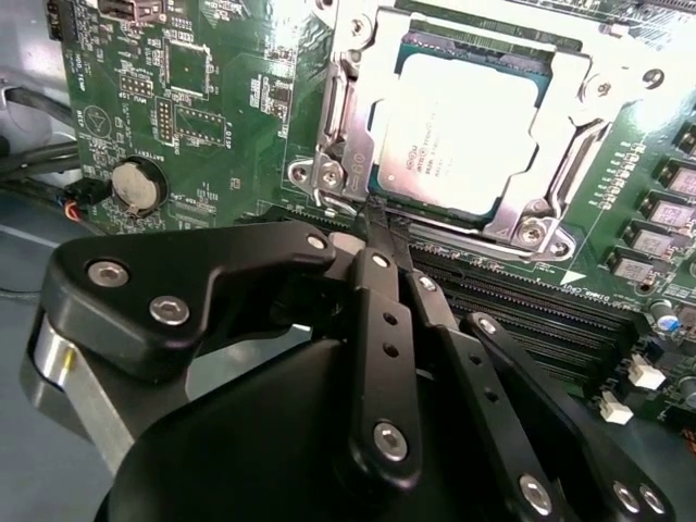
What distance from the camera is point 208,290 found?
7.8 cm

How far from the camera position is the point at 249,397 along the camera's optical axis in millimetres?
69

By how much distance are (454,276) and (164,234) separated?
0.11 metres

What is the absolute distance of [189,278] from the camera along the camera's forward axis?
0.08 metres

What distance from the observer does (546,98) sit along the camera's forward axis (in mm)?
119

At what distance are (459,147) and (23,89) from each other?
0.620ft

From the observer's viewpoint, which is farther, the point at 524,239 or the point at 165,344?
the point at 524,239

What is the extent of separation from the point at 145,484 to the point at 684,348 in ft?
0.59

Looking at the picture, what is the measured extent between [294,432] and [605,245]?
125 mm

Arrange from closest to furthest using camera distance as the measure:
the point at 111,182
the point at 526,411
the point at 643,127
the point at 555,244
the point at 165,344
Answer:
the point at 165,344 → the point at 526,411 → the point at 643,127 → the point at 555,244 → the point at 111,182

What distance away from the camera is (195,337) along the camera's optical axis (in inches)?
2.71

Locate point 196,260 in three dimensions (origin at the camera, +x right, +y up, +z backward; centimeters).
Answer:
(-2.9, 0.0, -8.4)

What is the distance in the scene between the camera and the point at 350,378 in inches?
2.91

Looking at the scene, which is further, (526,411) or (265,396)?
(526,411)

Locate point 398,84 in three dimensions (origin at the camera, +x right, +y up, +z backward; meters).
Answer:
(0.015, 0.051, -0.126)

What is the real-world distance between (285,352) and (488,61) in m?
0.10

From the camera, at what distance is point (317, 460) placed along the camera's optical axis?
6.3 cm

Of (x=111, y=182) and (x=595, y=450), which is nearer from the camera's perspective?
(x=595, y=450)

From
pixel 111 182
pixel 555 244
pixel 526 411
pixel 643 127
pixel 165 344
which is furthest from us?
pixel 111 182

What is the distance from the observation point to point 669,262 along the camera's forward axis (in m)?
0.14

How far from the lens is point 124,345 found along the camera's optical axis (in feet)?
0.21

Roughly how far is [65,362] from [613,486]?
0.10 metres

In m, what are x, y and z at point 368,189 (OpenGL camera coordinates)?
(0.007, 0.023, -0.146)
